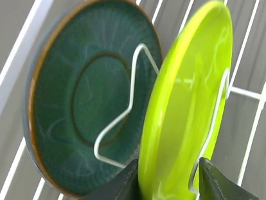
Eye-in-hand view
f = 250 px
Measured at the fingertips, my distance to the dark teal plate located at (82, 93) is 0.07 m.
